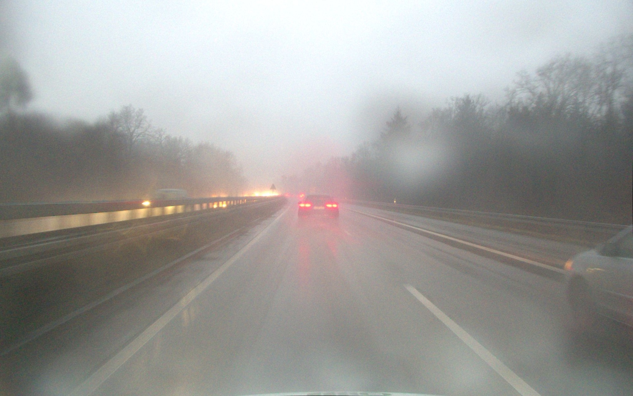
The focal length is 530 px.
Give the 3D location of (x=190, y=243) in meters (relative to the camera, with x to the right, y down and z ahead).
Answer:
(-3.46, 1.23, 14.09)

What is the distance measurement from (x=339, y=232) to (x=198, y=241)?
958 centimetres

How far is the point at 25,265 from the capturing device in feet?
21.2

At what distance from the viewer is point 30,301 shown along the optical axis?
20.8 ft

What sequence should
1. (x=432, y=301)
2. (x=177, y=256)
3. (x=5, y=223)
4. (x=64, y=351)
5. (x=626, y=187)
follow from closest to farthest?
(x=64, y=351) < (x=5, y=223) < (x=432, y=301) < (x=177, y=256) < (x=626, y=187)

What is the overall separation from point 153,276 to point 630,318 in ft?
24.0

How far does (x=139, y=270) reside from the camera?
9.34 metres

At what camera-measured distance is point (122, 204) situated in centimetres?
1063

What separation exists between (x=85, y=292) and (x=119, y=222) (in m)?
3.78

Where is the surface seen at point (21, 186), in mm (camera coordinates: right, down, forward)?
(-4316, -106, 7661)

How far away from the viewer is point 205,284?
924cm

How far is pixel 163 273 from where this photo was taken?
9.80 m

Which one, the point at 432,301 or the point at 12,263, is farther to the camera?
the point at 432,301

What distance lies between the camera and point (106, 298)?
726cm

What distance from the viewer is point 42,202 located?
834cm

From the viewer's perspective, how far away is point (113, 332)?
6.06 meters

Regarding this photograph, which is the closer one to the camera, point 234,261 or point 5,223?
point 5,223

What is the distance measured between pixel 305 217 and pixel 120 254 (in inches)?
546

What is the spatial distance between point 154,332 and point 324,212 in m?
16.9

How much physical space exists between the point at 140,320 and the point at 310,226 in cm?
1597

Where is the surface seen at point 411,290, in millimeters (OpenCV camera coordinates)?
(1462, 1482, 8684)

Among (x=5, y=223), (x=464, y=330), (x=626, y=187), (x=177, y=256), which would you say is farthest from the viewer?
(x=626, y=187)

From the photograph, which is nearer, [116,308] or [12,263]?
[12,263]
